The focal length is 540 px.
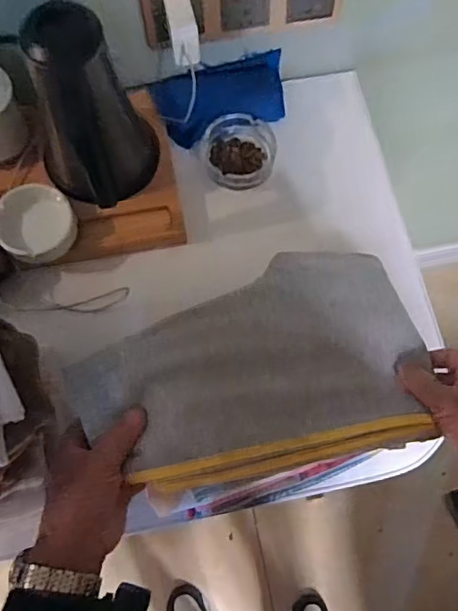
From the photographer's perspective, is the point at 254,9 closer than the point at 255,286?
No

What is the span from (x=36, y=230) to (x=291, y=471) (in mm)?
445

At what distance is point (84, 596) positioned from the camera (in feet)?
1.356

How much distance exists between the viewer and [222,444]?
0.471 metres

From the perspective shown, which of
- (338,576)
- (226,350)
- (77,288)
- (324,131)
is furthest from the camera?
(338,576)

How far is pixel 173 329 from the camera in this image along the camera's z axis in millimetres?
532

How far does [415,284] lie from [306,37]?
0.429 metres

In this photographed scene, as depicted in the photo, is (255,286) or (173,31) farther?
(173,31)

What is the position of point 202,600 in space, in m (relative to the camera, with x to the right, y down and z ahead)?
(-0.064, 0.699, 1.192)

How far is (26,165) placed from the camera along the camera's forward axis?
30.57 inches

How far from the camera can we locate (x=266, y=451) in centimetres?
48.1

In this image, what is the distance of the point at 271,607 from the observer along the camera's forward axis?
48.20 inches

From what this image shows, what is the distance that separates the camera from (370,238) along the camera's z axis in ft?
2.485

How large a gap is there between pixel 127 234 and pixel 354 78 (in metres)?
0.420

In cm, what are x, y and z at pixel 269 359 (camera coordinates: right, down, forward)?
(4.0, 5.4, 51.7)

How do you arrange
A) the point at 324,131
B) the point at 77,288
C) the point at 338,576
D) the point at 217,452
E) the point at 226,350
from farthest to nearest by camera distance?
the point at 338,576 > the point at 324,131 > the point at 77,288 > the point at 226,350 > the point at 217,452

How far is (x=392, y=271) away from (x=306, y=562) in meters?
0.865

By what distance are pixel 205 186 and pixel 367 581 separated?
40.89 inches

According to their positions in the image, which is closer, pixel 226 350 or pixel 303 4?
pixel 226 350

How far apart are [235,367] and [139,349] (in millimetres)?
94

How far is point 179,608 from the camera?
1186 millimetres

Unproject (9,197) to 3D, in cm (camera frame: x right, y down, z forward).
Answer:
(-28.1, -13.2, 73.4)

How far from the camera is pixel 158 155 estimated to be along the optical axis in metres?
0.791
